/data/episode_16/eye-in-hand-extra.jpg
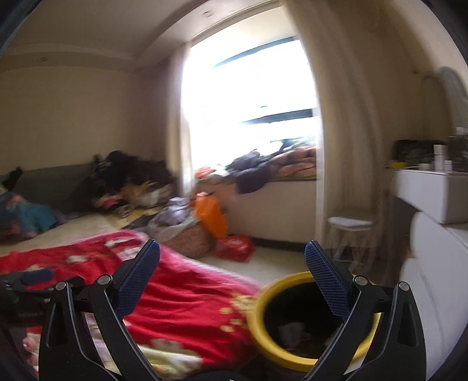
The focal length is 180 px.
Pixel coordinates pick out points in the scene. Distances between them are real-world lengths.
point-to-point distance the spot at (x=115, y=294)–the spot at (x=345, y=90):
151.5 centimeters
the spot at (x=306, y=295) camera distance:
35.5 centimeters
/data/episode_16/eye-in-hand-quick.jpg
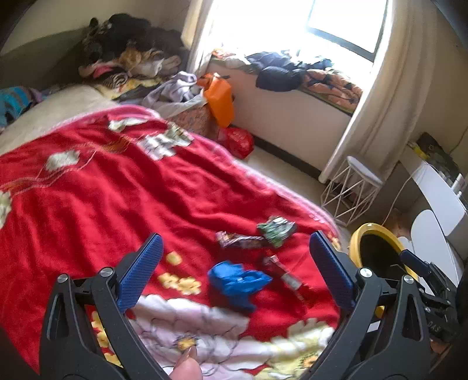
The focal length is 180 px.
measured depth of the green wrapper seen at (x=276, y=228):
27.5 centimeters
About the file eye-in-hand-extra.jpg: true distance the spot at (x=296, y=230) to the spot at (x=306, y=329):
121.9 centimeters
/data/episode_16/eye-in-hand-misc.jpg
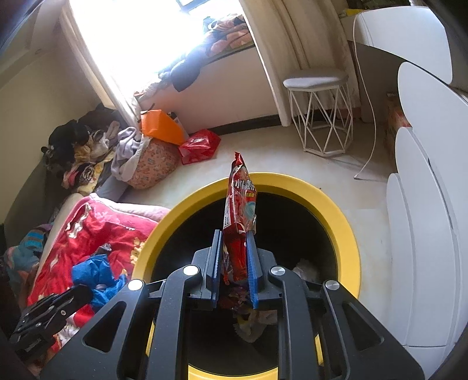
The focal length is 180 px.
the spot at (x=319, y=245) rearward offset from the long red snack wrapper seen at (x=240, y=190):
4.7 centimeters
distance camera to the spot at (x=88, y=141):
126.8 centimeters
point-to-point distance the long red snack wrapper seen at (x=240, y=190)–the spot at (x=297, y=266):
16.8 centimeters
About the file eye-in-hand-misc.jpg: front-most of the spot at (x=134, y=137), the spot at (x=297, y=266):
The spot at (x=297, y=266)
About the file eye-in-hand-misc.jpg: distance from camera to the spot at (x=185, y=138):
155.3 centimeters
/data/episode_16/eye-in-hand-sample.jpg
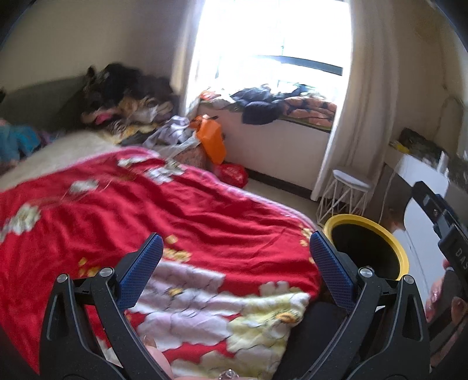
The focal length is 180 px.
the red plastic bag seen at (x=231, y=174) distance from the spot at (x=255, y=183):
28.7 centimeters
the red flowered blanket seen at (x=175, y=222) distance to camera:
34.8 centimeters
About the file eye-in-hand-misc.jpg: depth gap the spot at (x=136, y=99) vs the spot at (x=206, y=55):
52.8 centimeters
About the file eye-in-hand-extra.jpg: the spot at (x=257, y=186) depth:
159.5 centimeters
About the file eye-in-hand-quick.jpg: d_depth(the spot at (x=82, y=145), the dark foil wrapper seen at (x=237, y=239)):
8.0 centimeters
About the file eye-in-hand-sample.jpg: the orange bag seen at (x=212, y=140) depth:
154.9 centimeters
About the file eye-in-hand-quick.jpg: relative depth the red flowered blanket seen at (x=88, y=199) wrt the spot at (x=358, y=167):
-69.1 centimeters
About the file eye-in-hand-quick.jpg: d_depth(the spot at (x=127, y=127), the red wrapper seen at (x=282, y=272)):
20.1 centimeters
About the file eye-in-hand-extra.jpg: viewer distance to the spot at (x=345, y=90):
98.0 centimeters
